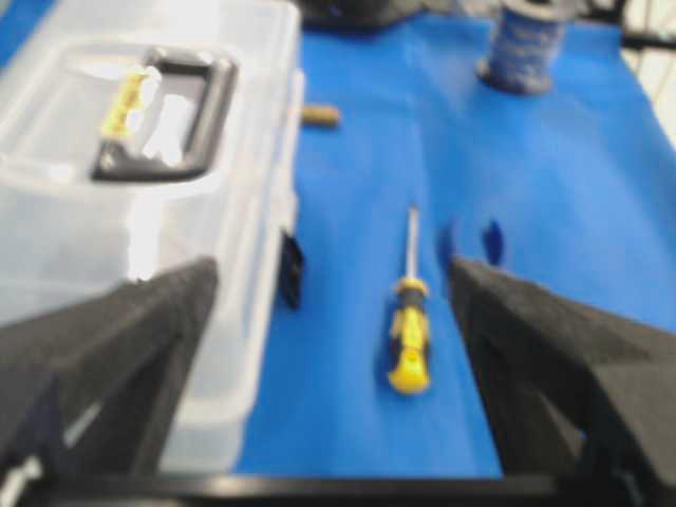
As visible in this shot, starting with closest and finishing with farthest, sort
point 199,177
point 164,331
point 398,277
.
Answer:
point 164,331 < point 199,177 < point 398,277

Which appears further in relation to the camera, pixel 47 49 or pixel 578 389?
pixel 47 49

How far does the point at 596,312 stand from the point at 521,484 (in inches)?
1.49

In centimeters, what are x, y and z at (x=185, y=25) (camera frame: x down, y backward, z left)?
(-15.0, -45.1, 9.4)

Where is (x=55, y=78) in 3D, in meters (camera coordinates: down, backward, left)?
(-0.103, -0.404, 0.163)

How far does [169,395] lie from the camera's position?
0.137 m

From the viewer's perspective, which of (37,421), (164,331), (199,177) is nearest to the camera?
(37,421)

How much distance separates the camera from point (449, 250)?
502 mm

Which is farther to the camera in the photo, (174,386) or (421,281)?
(421,281)

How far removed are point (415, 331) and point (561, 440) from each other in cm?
29.2

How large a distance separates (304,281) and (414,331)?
90 millimetres

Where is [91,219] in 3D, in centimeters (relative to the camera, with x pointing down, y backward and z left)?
(-1.4, -32.1, 11.2)

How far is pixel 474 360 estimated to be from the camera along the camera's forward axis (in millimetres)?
144

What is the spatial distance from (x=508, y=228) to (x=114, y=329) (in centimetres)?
45.3

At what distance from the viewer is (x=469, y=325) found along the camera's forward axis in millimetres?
148

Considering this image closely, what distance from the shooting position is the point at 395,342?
0.421 m

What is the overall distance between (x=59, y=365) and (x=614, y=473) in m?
0.076

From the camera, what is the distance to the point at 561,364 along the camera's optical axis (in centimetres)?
9.9

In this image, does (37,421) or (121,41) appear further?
(121,41)

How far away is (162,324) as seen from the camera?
0.424ft

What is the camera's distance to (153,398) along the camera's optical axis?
133 millimetres

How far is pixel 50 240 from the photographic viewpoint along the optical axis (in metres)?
0.311
